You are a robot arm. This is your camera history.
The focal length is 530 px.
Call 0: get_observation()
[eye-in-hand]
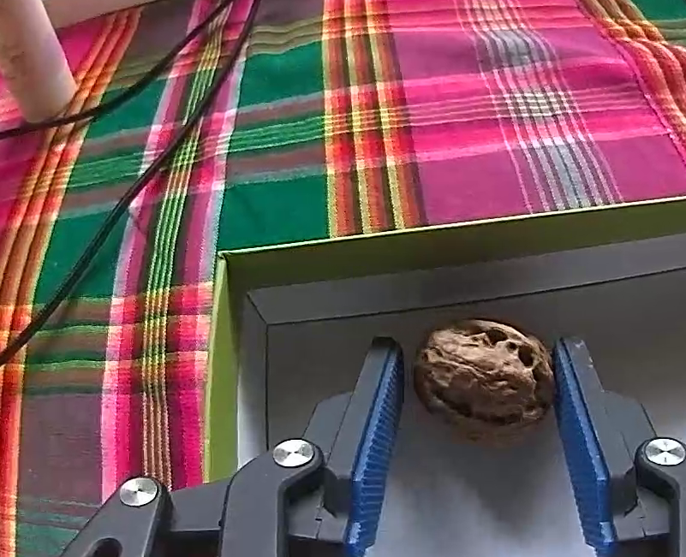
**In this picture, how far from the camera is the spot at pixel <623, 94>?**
around 17.6 centimetres

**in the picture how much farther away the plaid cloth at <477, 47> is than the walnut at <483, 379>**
around 9.5 centimetres

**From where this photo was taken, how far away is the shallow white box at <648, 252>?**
around 12.4 centimetres

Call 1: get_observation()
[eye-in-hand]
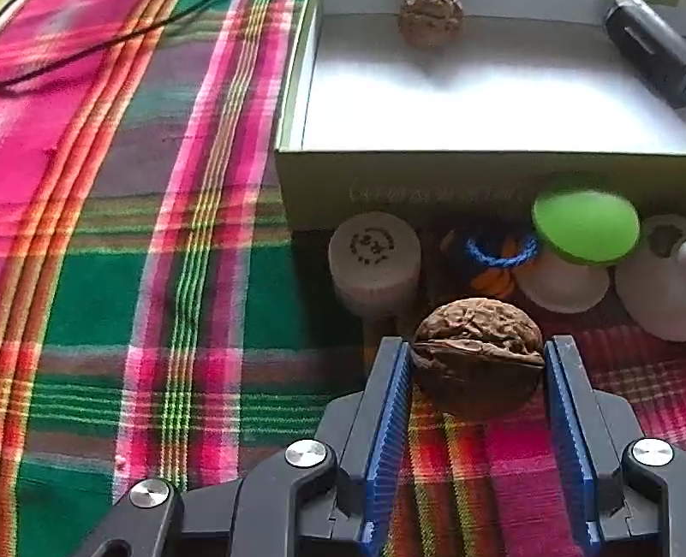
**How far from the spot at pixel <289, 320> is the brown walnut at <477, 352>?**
around 6.9 centimetres

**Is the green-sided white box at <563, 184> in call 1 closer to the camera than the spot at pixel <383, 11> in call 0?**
yes

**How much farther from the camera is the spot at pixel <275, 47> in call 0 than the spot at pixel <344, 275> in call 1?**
7.1 centimetres

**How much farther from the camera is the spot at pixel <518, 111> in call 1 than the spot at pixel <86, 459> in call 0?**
6.8 centimetres

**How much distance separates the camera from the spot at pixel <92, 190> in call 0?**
around 19.3 centimetres

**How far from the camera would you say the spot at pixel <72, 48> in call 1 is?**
around 26.1 centimetres

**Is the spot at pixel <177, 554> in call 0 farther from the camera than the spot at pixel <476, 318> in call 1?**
no

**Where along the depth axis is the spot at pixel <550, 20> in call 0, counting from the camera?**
around 20.9 centimetres

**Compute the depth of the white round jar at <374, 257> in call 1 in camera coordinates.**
around 15.1 centimetres

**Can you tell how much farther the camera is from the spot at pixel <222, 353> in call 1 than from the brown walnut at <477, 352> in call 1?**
around 4.8 centimetres

